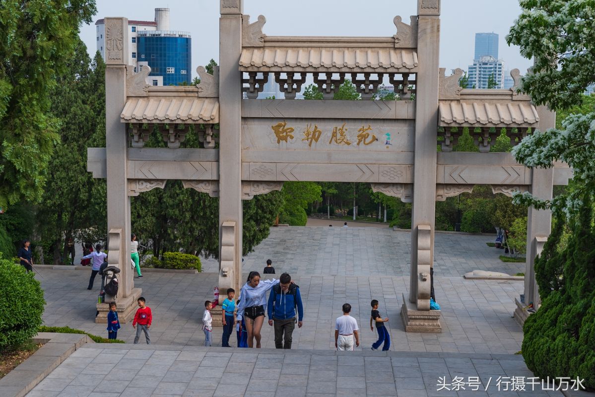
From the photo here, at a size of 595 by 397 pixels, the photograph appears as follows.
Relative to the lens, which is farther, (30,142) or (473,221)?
(473,221)

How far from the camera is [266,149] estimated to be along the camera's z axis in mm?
14805

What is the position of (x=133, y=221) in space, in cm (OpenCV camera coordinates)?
(-475, 67, 2111)

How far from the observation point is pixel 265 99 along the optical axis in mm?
14484

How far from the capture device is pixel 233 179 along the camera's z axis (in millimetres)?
14852

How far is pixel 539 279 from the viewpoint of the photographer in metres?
9.96

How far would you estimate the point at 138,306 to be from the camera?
517 inches

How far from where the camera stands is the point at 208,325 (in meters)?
12.8

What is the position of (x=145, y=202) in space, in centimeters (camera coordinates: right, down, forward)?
(-442, 12, 2109)

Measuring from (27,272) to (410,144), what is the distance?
305 inches

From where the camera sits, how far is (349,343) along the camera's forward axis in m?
11.5

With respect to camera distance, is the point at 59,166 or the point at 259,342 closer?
the point at 259,342

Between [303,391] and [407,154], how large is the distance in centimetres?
681

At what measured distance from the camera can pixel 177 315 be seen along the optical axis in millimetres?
15422

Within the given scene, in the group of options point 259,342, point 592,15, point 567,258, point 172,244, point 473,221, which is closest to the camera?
point 592,15

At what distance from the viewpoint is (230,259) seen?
14.7 m

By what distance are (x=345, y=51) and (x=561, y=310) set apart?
7.23 m

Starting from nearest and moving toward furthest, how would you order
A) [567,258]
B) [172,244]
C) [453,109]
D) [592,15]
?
[592,15]
[567,258]
[453,109]
[172,244]

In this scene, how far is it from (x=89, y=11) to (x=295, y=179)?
20.8 feet

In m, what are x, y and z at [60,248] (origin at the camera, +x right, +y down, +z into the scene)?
(-8.00, 1.70, 24.59)

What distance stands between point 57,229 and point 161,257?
3.33m

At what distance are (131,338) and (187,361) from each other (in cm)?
402
